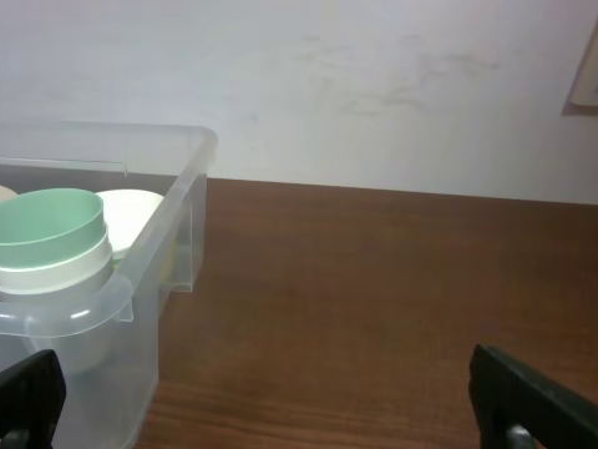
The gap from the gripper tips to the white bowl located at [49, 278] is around 18.5 cm.
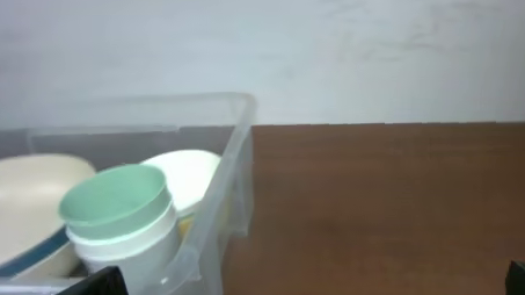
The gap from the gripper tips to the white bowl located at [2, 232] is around 44.9 cm.
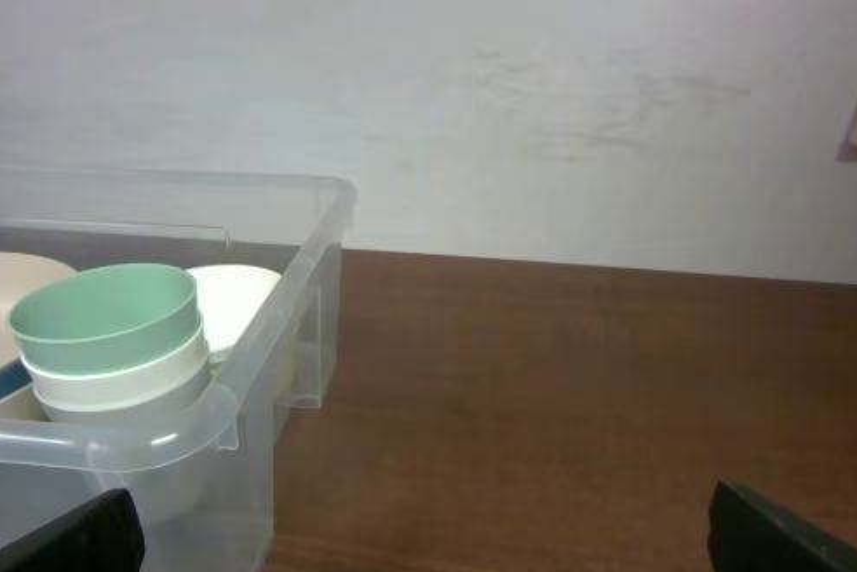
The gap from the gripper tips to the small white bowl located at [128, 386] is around 18.4 cm.
